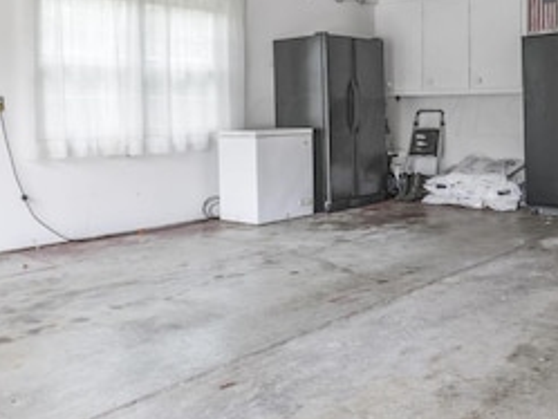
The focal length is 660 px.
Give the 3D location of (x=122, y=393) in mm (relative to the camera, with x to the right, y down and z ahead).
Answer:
(-596, 713, 2906)

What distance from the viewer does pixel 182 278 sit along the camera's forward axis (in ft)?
15.3

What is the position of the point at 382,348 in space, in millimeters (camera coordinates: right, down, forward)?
(500, 637, 3147)

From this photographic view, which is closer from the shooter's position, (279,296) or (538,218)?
(279,296)

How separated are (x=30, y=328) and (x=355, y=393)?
1935 mm

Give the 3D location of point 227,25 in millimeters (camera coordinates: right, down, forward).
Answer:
(-507, -1904, 6751)

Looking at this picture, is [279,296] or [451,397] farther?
[279,296]

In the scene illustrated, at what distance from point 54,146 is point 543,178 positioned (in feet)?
15.1

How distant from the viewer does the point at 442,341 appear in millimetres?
3180

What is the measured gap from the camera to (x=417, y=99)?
27.2 feet

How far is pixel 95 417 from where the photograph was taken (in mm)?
2709

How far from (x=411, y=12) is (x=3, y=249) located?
5.03 m

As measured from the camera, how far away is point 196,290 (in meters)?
4.36

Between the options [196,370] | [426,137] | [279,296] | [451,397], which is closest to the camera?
[451,397]

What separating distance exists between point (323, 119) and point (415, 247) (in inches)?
87.0

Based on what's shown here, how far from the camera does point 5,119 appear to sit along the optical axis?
5646 millimetres

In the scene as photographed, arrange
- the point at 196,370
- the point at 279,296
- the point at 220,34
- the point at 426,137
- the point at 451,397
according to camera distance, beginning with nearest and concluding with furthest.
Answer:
1. the point at 451,397
2. the point at 196,370
3. the point at 279,296
4. the point at 220,34
5. the point at 426,137

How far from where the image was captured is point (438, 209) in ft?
23.3

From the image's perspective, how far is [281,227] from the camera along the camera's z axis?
6335 mm

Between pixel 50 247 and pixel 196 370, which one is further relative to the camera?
pixel 50 247

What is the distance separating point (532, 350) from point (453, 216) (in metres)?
3.70

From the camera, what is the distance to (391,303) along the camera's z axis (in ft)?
12.5

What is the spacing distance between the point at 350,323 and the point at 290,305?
19.3 inches
